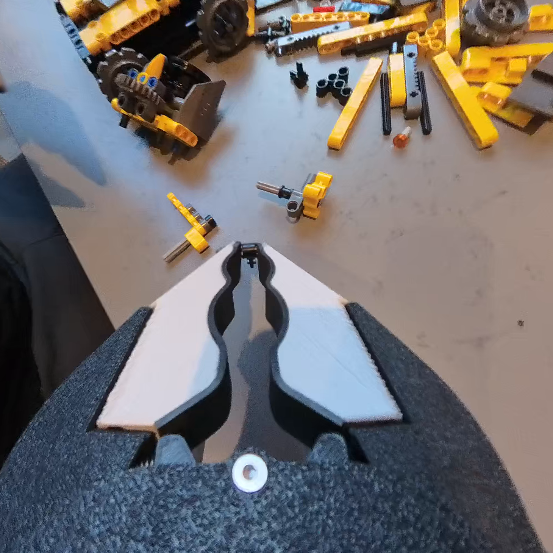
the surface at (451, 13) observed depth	20.8 centimetres
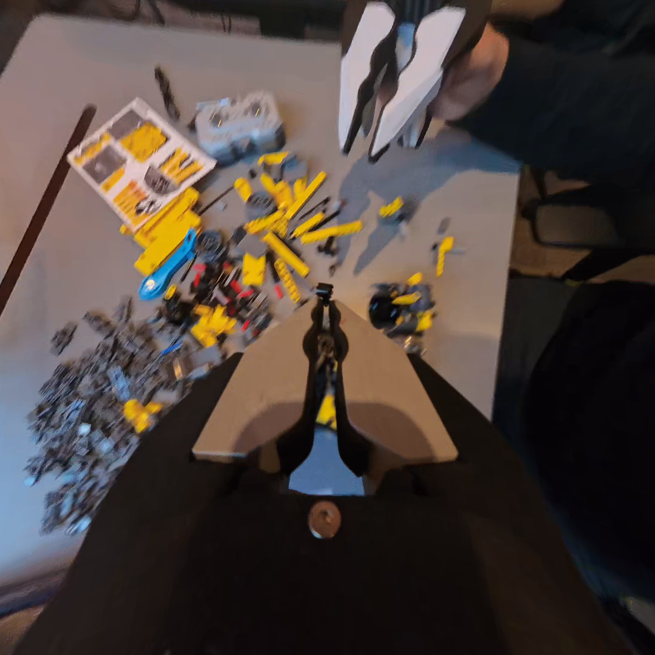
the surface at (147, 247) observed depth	32.3 centimetres
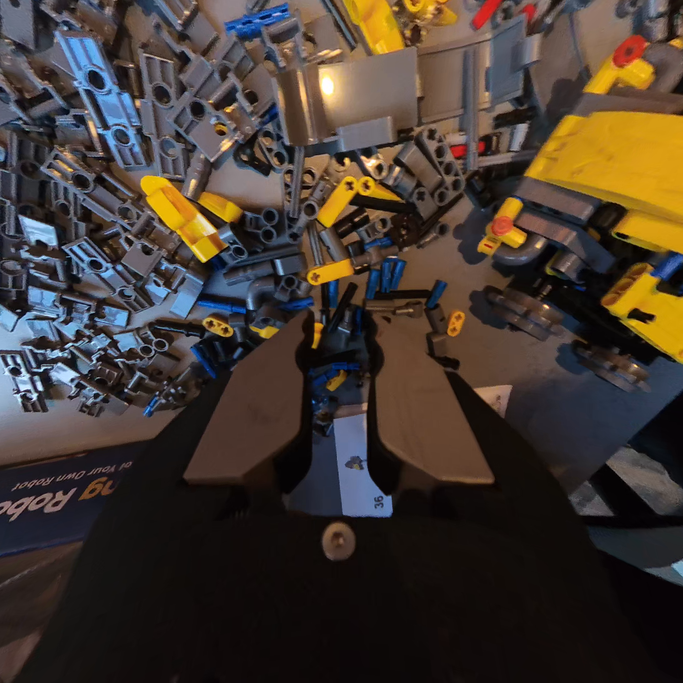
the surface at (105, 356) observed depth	15.0 centimetres
